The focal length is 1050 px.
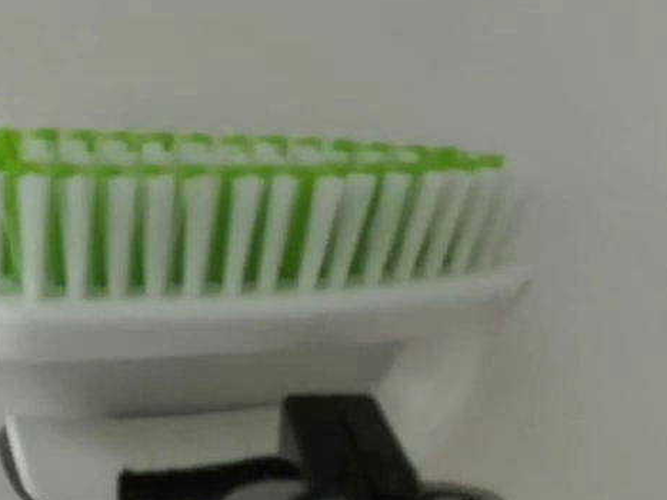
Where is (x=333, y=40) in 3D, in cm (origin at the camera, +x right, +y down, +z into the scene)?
(-0.1, -3.9, 20.4)

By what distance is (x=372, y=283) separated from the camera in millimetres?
179

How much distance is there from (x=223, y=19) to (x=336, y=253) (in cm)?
5.1

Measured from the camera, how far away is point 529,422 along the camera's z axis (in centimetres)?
23.7

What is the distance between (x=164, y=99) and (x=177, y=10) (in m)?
0.016

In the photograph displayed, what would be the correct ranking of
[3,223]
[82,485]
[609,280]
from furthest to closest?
[609,280] > [82,485] > [3,223]

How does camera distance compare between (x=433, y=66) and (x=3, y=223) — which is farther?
(x=433, y=66)

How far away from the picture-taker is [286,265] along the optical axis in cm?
17.4

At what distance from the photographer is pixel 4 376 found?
174 mm

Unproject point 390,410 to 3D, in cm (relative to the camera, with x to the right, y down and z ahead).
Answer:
(1.0, 3.0, 19.6)

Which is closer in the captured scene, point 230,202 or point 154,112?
point 230,202

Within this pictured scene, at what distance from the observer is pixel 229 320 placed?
16.6 cm

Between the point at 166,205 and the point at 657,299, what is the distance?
0.419 feet

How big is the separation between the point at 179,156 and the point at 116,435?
0.167 ft

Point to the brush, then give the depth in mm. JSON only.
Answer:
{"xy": [200, 322], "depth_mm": 164}

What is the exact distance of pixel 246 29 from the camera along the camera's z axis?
0.646 ft

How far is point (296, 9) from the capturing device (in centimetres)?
20.0

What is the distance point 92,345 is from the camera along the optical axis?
6.27 inches
